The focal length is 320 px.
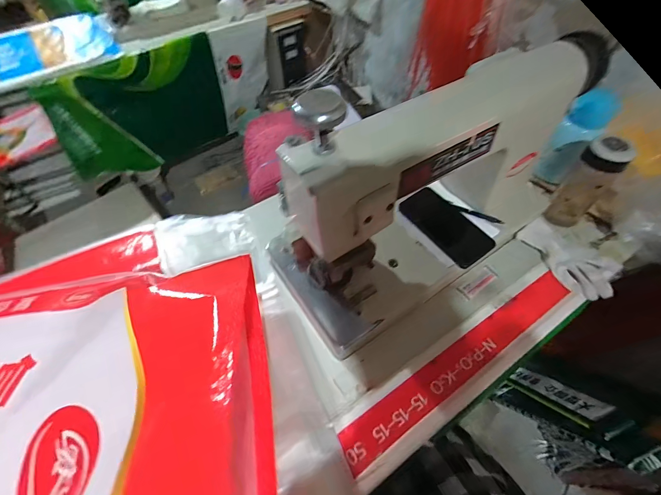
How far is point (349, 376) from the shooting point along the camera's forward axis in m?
0.485

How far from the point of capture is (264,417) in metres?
0.425

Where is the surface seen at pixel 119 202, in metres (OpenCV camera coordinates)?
(-0.911, -0.194, 1.384)

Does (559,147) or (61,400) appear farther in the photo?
(559,147)

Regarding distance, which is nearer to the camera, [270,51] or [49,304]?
[49,304]

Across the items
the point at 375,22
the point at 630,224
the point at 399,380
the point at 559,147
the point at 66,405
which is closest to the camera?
the point at 66,405

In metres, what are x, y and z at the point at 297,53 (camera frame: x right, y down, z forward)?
(-0.166, -0.986, 1.623)

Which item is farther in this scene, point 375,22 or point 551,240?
point 375,22

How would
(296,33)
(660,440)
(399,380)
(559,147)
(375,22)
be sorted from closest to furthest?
(399,380) < (559,147) < (660,440) < (375,22) < (296,33)

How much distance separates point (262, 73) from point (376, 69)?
585 millimetres

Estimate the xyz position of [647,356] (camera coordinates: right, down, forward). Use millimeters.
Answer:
(674, 231, 681)

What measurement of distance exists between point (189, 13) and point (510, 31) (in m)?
1.267

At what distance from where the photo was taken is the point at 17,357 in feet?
1.386

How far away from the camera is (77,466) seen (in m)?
0.336

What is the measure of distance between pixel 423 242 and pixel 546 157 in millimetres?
364

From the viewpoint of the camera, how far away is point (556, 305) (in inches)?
20.79

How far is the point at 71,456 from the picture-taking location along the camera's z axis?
13.40 inches

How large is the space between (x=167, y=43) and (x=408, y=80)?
3.180 feet

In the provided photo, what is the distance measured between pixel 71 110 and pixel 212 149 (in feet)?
2.187

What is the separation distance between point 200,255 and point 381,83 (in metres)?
1.350

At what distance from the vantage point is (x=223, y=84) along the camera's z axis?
157.4 cm

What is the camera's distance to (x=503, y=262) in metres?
0.576

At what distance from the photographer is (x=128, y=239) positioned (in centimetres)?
64.8
